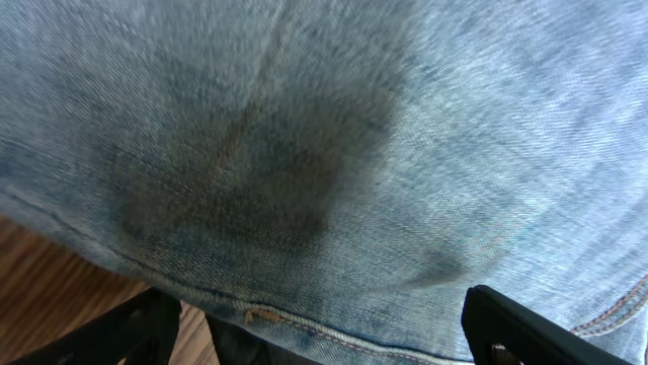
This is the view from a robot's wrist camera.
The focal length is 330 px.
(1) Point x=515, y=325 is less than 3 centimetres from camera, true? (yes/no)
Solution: no
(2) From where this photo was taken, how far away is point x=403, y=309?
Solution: 11.4 centimetres
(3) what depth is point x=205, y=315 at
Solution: 12.0 centimetres
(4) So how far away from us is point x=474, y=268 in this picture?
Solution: 11.0 centimetres
